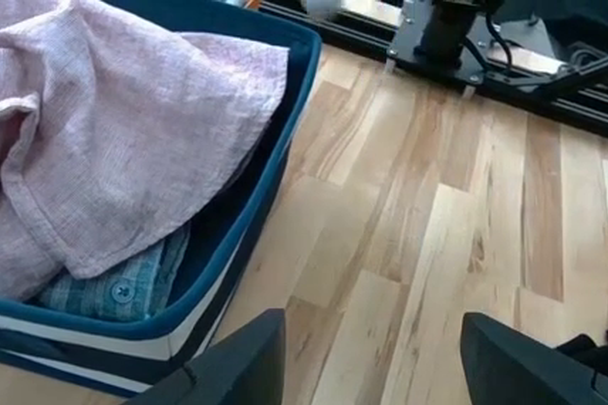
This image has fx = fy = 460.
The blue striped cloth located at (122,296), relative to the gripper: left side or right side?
Left
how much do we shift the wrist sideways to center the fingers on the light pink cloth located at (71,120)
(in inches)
Left 6.2 in
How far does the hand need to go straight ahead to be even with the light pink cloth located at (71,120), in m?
0.172 m
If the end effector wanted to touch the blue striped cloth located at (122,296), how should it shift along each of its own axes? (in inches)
Left 5.4 in, then down 2.3 in, then forward 6.1 in
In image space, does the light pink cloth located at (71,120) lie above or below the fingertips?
Above
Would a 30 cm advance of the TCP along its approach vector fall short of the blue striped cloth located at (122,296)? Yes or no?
No
